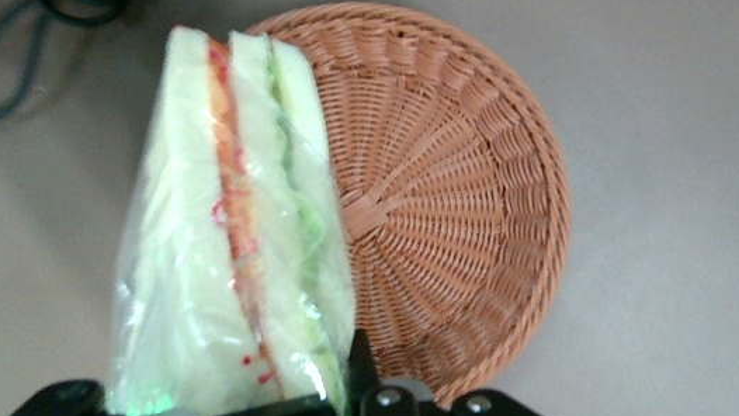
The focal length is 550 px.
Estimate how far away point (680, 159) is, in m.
0.42
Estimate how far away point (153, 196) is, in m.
0.14
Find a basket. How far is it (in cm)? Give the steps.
Location: (453, 193)
Endpoints: (370, 4), (506, 366)
Size in pixels = √((506 − 370)² + (366 − 4)²) = 387 px
Physical size ≈ 26.9 cm
Depth = focal length × physical size / size in pixels = 550 × 26.9 / 387 = 38.2 cm
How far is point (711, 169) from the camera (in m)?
0.42
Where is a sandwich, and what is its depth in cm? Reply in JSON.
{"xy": [229, 236], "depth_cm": 13.8}
